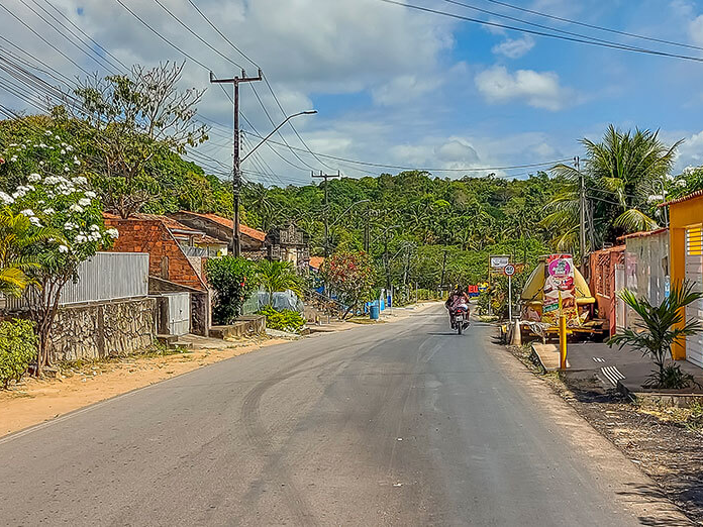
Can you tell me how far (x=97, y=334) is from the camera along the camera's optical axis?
20.4m

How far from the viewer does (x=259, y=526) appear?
20.7 feet

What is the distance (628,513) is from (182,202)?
43248 mm

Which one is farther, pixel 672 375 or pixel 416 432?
pixel 672 375

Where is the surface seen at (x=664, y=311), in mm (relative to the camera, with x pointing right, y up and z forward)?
(5269, -809, 13538)

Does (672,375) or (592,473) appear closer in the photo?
(592,473)

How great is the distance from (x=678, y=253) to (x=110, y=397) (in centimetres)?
1231

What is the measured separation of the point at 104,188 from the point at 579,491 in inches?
1109

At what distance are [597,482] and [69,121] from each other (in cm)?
2975

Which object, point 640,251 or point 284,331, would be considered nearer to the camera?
point 640,251

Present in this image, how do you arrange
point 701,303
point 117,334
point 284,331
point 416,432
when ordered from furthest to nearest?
point 284,331 → point 117,334 → point 701,303 → point 416,432

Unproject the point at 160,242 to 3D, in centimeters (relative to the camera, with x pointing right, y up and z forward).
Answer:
(-697, 75, 2903)

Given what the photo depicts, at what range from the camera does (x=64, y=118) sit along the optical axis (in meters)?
33.0

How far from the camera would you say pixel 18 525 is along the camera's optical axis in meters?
6.40

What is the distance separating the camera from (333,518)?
6.57 m

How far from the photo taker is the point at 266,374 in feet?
56.9

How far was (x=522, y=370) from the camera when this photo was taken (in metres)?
19.2

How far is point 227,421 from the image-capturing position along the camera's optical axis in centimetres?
1121

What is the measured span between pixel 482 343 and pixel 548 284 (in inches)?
138

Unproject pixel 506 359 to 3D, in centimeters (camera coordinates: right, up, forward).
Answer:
(423, -264, 2189)

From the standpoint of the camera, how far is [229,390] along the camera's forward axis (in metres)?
14.7

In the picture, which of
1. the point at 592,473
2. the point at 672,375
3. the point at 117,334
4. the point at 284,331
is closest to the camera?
the point at 592,473

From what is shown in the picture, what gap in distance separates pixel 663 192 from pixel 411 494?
27670 mm
